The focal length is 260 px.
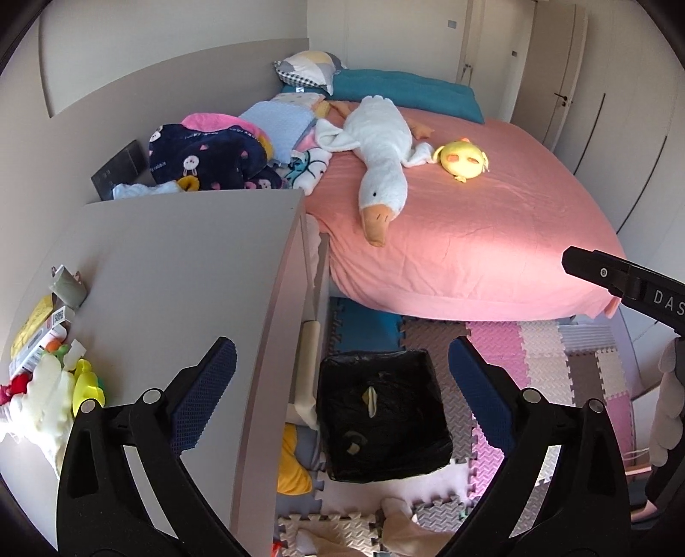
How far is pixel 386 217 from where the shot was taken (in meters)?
0.674

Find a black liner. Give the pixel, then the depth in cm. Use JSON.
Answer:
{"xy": [383, 414], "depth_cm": 77.7}

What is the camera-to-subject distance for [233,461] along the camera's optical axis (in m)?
0.136

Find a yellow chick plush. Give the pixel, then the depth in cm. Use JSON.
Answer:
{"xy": [465, 161], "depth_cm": 85.3}

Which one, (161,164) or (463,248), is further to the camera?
(463,248)

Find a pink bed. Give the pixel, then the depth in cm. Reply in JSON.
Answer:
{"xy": [471, 223], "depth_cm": 74.6}

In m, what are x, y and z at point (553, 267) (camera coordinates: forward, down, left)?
(0.739, -0.020, -0.766)

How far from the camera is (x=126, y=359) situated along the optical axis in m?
0.170

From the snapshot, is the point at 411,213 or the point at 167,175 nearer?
the point at 167,175

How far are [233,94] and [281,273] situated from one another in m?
1.076

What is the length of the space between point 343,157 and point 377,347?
72.6cm

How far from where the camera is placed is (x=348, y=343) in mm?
983

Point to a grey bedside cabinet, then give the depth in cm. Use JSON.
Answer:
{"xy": [180, 274], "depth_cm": 23.4}

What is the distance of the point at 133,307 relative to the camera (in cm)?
20.5

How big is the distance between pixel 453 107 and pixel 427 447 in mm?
1886

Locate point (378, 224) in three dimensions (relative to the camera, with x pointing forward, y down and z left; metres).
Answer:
(0.668, -0.125, -0.089)

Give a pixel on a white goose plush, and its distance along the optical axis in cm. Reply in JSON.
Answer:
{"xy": [379, 154], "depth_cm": 78.5}

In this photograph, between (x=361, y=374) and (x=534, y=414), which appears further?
(x=361, y=374)

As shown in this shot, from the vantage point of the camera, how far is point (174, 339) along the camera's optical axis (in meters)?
0.190

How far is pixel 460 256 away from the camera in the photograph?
0.755m

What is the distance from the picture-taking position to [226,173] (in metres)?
0.464

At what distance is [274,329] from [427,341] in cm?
87.0
